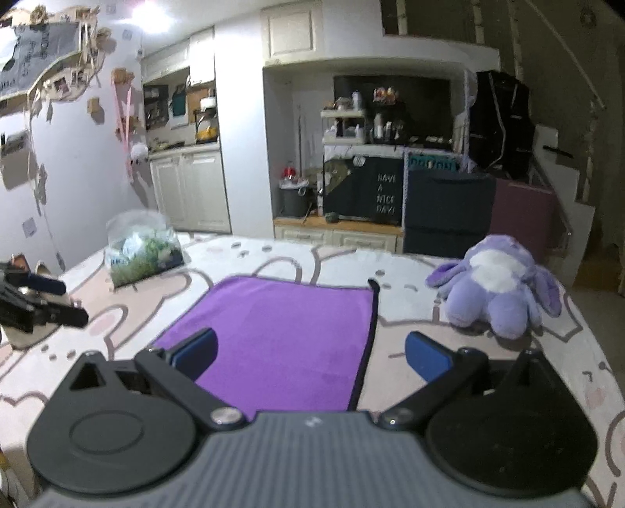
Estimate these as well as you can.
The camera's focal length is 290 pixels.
Prompt: Tell me the distance from the camera to the point at 393,217.
1: 146 cm
2: 102 cm
3: 298 cm
4: 208 cm
Response: 4

Prompt: Which is at a greater distance from the camera, the point at 522,93 or the point at 372,195?
1: the point at 372,195
2: the point at 522,93
Response: 1

Prompt: From this vantage point, how far off is the point at 81,364?
1: 25 cm
2: 13 cm
3: 7 cm
4: 4 cm
Response: 3

